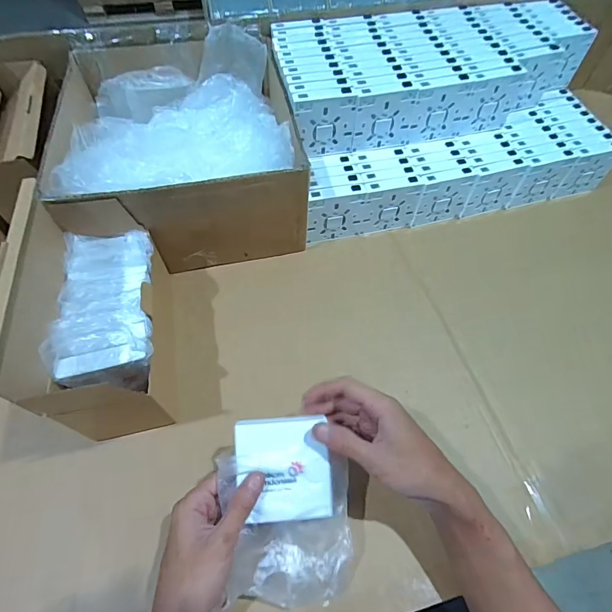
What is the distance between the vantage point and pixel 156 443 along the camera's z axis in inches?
16.62

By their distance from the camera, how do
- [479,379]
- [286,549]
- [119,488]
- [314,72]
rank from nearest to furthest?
[286,549] → [119,488] → [479,379] → [314,72]

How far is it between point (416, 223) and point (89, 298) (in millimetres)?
477

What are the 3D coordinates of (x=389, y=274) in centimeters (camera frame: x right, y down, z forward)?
(12.7, -4.8, 56.7)

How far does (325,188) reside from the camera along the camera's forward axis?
0.527 metres

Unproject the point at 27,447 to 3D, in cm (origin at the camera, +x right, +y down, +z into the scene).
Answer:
(-31.2, 15.8, 41.9)

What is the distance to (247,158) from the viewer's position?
1.647 ft

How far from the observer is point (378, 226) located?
1.949 ft

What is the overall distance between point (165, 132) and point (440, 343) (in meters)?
0.513

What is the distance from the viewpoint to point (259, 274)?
54.3 centimetres

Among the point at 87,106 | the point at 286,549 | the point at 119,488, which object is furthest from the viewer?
the point at 87,106

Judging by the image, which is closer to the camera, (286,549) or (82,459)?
(286,549)

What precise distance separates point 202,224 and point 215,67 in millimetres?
318

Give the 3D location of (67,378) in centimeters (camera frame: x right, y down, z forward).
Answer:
(-23.0, 7.0, 36.2)

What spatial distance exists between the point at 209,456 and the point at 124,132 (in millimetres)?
499

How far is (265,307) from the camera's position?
1.674 feet

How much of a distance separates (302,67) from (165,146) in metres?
0.228

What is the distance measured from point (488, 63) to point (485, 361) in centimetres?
43.3

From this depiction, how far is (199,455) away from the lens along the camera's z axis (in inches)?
16.34

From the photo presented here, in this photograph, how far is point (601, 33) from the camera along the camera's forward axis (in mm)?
758

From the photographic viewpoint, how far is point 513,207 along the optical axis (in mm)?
639

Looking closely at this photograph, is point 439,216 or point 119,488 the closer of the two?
point 119,488

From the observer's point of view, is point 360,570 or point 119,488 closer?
point 360,570
